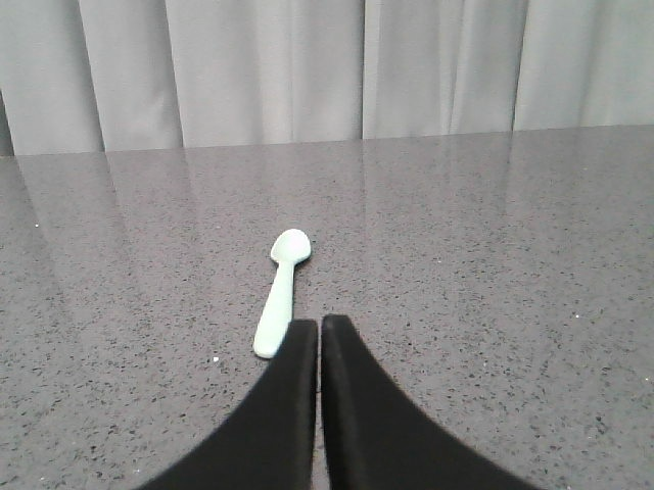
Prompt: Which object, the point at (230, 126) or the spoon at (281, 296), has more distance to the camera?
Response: The point at (230, 126)

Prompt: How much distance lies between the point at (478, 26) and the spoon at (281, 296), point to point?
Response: 54.8cm

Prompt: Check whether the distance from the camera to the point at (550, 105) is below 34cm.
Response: No

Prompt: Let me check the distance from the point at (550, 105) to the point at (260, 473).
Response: 80.4cm

